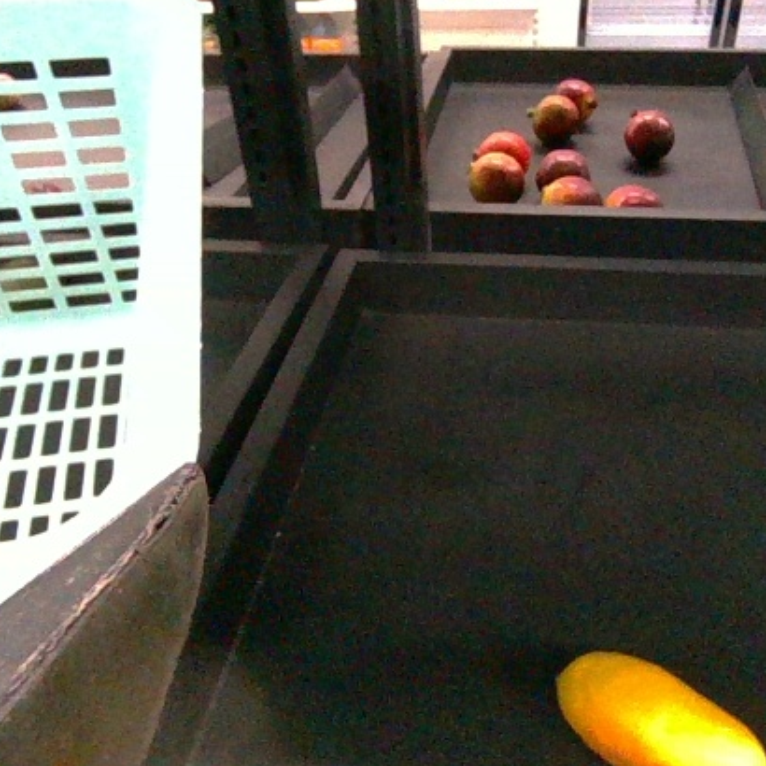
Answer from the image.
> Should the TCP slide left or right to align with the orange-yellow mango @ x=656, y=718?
right
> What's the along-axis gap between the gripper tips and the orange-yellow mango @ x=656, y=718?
17.9 centimeters
